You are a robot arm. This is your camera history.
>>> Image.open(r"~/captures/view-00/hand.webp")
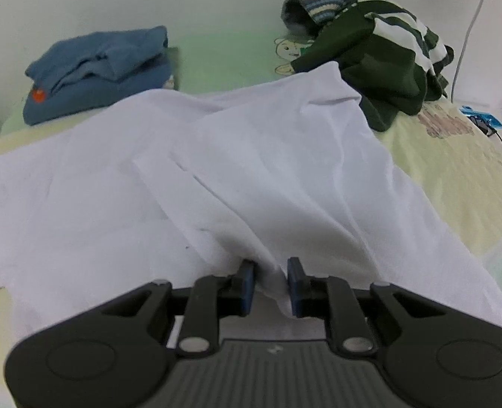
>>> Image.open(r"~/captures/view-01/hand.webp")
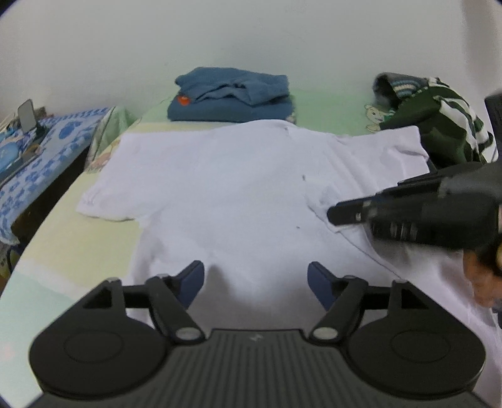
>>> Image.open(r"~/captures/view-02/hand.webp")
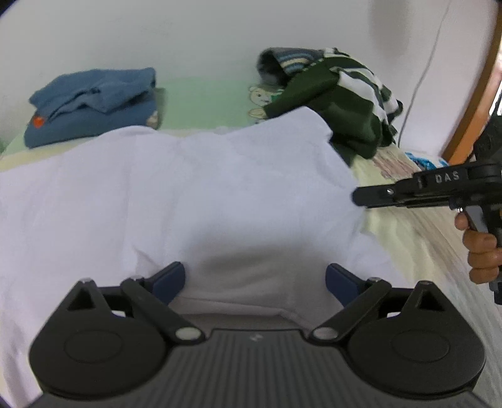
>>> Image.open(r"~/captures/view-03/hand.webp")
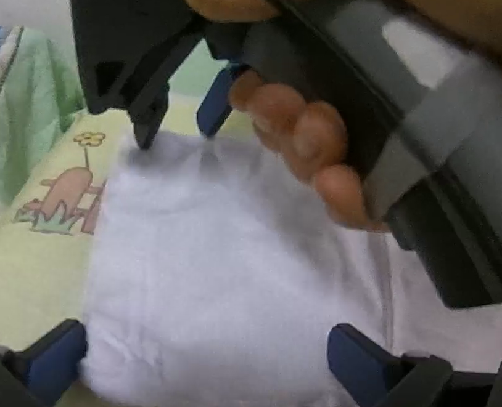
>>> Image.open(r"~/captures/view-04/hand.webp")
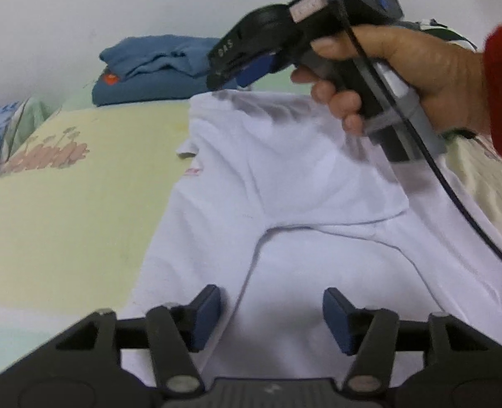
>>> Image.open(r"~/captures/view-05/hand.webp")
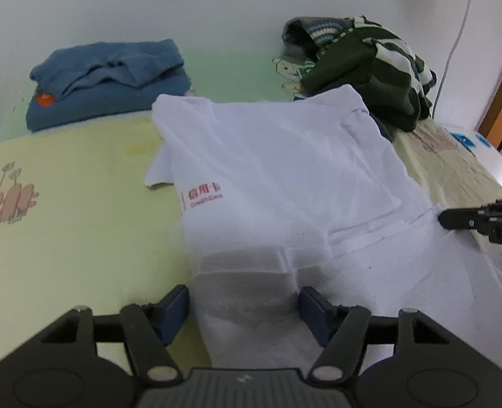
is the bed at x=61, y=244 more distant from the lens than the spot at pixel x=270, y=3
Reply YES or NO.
NO
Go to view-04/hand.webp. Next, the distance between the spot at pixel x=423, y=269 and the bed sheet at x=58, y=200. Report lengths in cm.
Roughly 29.6 centimetres.
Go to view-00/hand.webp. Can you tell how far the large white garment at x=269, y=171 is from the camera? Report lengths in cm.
Roughly 21.0 centimetres.
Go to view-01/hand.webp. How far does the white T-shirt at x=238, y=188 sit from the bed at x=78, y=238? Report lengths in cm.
I get 18.4 centimetres.
